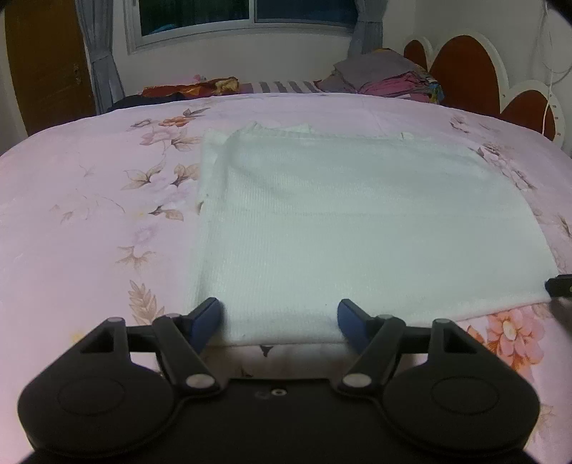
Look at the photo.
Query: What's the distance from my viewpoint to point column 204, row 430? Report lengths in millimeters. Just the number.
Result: 43
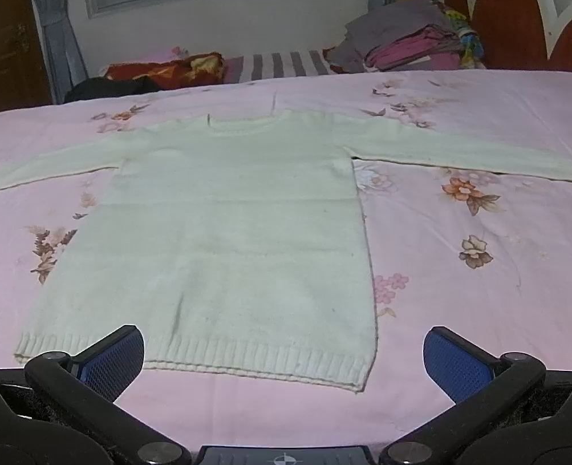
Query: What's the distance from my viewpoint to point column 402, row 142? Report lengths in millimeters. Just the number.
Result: 657
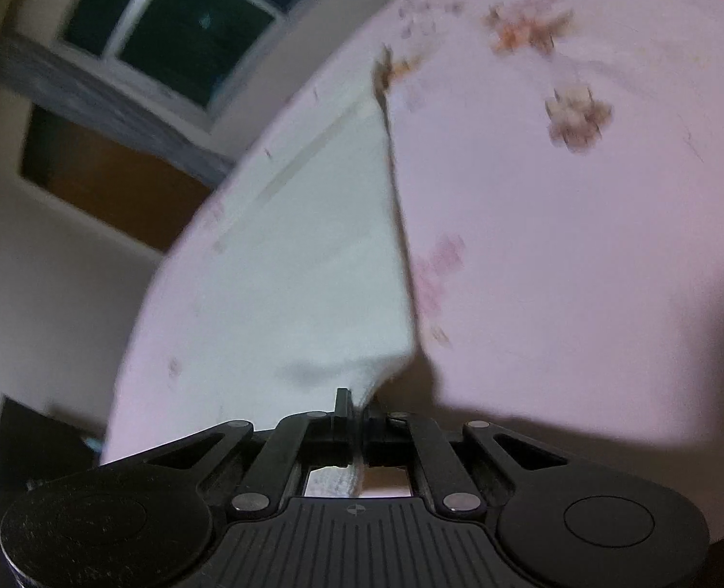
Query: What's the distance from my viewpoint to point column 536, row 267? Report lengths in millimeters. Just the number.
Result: 142
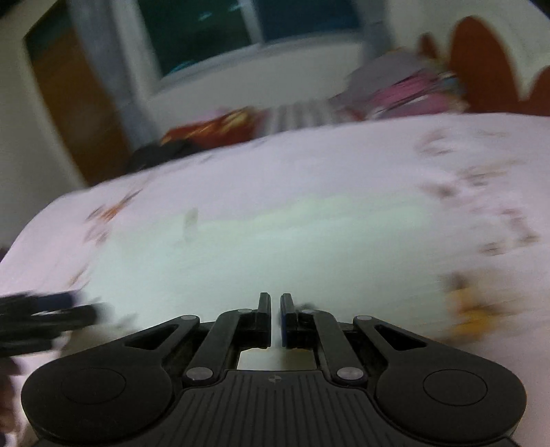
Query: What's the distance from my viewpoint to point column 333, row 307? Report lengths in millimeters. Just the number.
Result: 188
